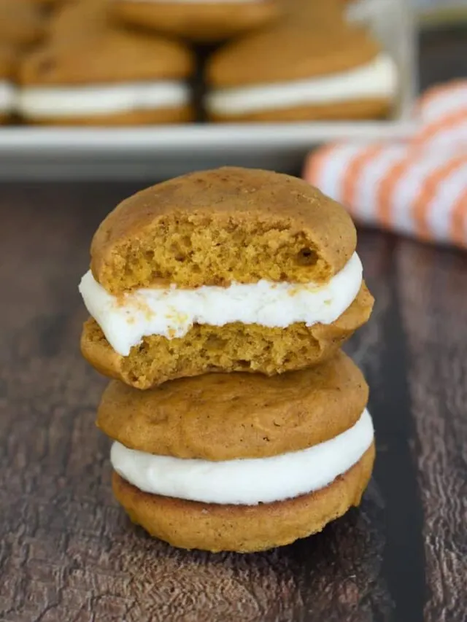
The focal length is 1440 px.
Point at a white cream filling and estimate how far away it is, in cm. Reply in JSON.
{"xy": [217, 305], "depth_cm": 34.1}
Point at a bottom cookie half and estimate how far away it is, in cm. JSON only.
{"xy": [244, 518], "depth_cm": 34.7}
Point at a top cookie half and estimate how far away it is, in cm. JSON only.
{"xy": [222, 232], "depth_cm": 33.5}
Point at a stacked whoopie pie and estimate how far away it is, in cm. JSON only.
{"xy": [231, 357], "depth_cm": 34.9}
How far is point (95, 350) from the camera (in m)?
0.342
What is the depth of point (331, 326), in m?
0.339
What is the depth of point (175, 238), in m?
0.336
